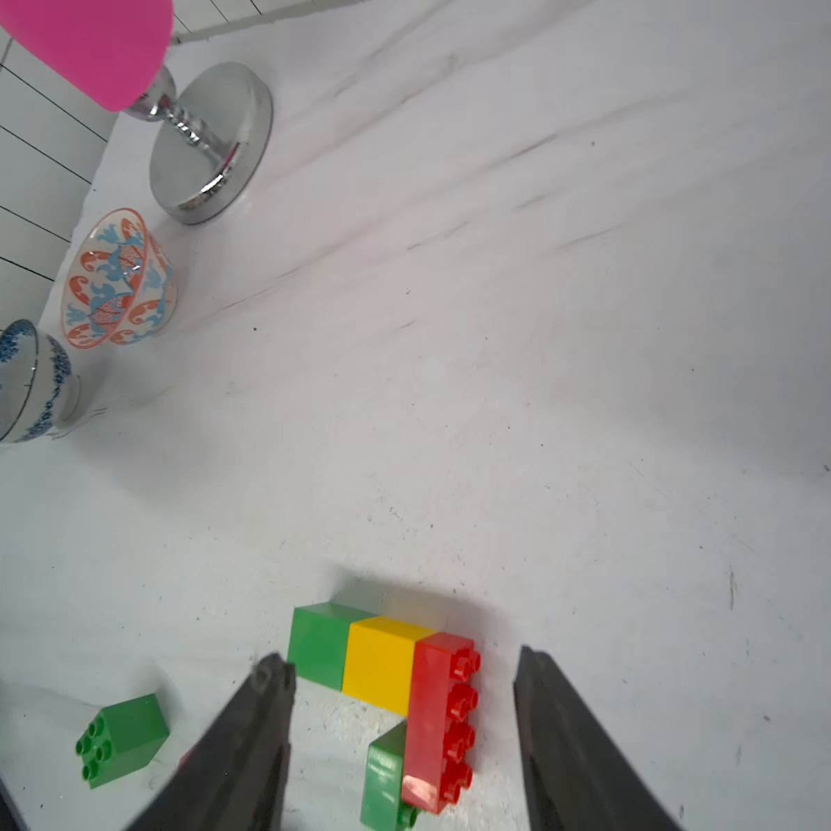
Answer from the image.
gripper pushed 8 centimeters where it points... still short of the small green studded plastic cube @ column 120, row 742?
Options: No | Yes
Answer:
Yes
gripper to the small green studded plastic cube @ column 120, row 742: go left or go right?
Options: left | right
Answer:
left
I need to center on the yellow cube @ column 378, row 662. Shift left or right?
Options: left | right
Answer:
left
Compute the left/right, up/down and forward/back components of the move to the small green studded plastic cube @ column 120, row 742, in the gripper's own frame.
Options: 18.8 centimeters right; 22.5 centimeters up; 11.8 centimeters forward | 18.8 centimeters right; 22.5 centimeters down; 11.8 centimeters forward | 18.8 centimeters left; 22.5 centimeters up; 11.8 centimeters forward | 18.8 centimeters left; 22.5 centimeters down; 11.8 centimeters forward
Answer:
18.8 centimeters left; 22.5 centimeters down; 11.8 centimeters forward
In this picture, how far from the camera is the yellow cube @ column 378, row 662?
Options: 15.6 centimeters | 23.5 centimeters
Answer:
23.5 centimeters
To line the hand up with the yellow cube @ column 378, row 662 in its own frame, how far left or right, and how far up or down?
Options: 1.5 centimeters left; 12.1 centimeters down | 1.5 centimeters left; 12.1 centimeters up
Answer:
1.5 centimeters left; 12.1 centimeters down
